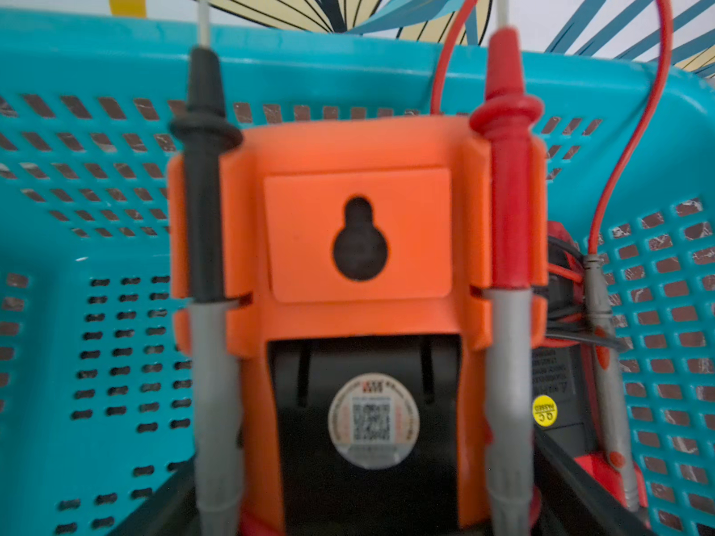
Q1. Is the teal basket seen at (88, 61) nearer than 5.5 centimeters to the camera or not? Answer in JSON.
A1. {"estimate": false}

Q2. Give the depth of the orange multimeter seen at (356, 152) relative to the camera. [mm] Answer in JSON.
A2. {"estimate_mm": 62}

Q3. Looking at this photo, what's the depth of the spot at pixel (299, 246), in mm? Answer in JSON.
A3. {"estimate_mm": 63}

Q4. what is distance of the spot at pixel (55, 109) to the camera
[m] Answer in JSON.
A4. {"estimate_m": 0.103}

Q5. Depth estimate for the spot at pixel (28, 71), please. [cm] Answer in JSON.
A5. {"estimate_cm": 9.3}

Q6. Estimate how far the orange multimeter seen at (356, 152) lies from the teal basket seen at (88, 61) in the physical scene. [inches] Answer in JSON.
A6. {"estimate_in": 3.6}

